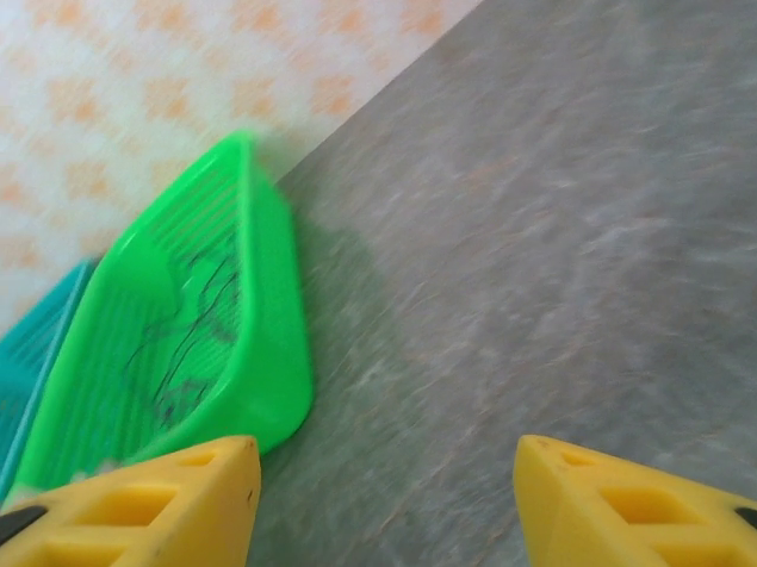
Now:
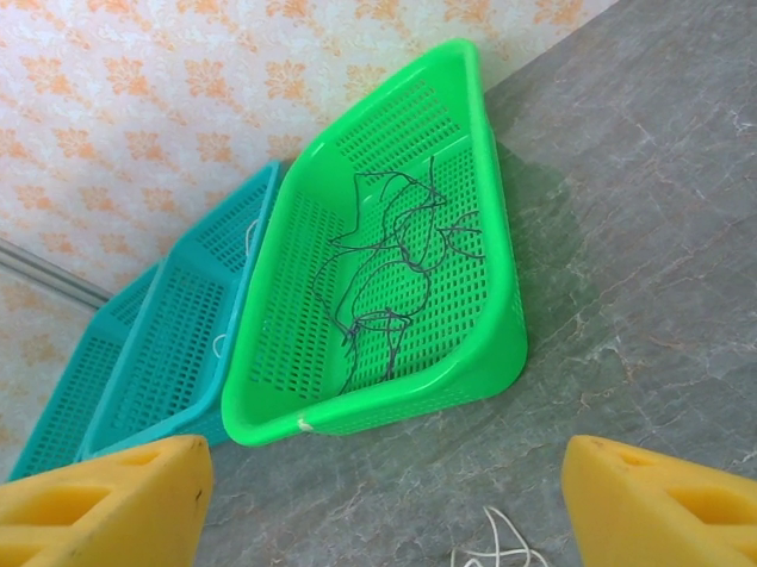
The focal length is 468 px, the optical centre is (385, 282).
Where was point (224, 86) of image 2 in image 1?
[19, 189]
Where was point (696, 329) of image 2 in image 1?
[431, 339]
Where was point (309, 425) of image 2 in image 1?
hidden
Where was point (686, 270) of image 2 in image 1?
[423, 294]
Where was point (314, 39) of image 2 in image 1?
[110, 140]
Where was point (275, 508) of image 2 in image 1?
out of view
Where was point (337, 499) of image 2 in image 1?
out of view
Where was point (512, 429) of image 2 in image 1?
[303, 467]
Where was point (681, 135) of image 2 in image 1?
[418, 189]
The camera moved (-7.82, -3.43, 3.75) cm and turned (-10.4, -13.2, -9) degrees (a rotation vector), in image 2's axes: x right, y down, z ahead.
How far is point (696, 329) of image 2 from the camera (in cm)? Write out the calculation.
Same point in image 1: (431, 339)
Lens distortion: small
Without the rotation = (431, 339) rotated by (10.4, 13.2, 9) degrees = (540, 270)
Shift in x = 540 − 696 = -156 px
Pixels from centre = 540 − 385 = 155 px
Depth = (focal length × move right − pixels from centre × move ahead) / shift = (468 × (-7.82) − 155 × 3.75) / (-156) = (-3659.76 − 581.25) / (-156) = -4241.01 / (-156) = 27.2 cm
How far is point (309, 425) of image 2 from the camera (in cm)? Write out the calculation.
Same point in image 1: hidden, so can't triangulate
Depth ≈ 29.3 cm
